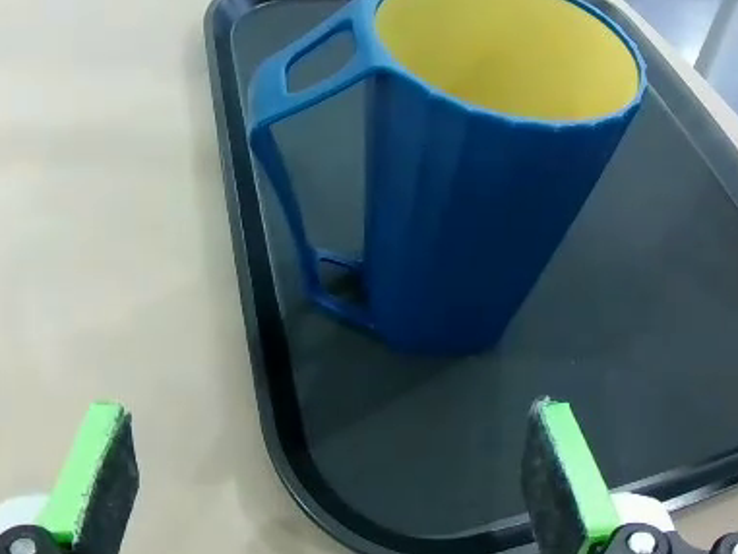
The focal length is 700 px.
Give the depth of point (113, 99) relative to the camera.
approximately 326 mm
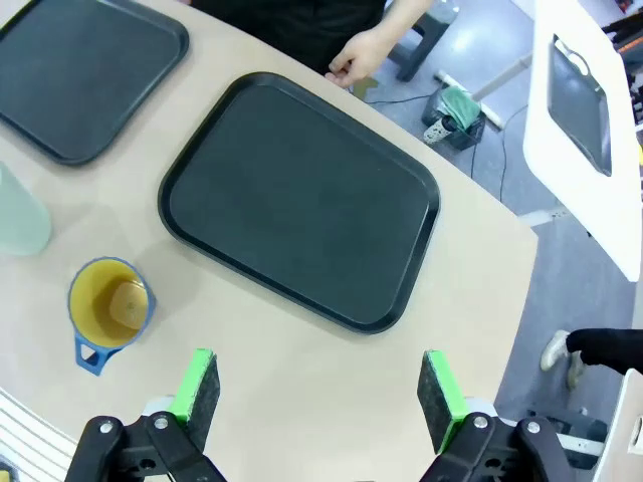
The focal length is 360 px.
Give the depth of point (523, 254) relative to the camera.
approximately 588 mm
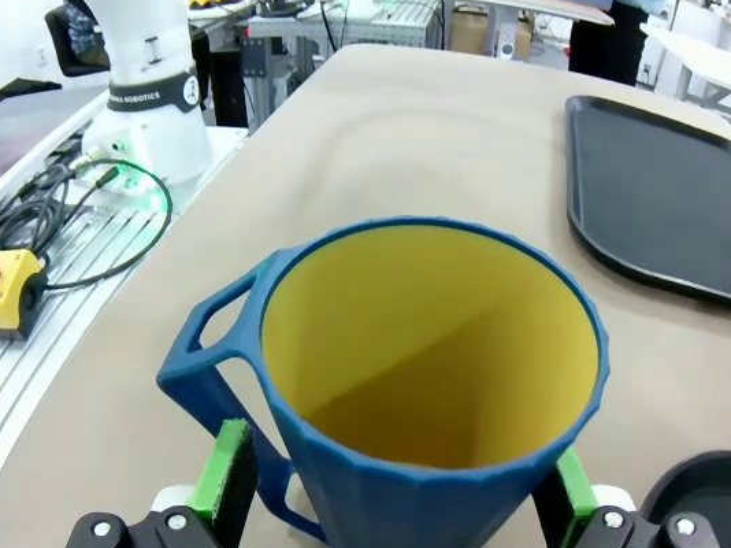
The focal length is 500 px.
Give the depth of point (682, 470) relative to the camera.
approximately 176 mm
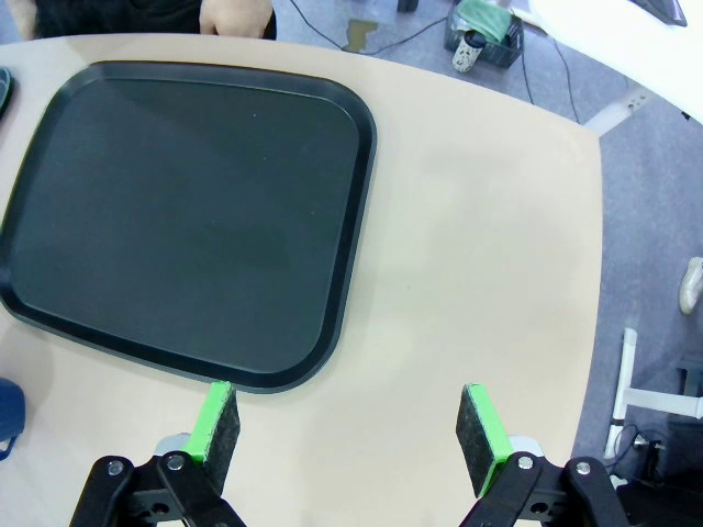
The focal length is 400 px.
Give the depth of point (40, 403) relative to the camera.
approximately 273 mm
